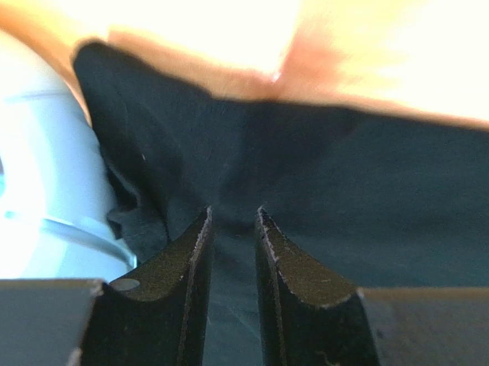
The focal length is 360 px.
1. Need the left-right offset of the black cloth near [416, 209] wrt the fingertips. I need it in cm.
I'd say 7.3 centimeters to the right.
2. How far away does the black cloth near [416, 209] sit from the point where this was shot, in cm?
Approximately 14.2 centimeters.
